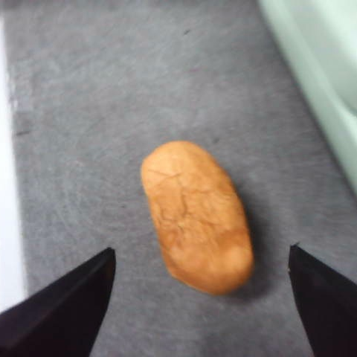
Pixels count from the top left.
the potato at 196,216 forward distance from tips along the approach axis: 0.052 meters
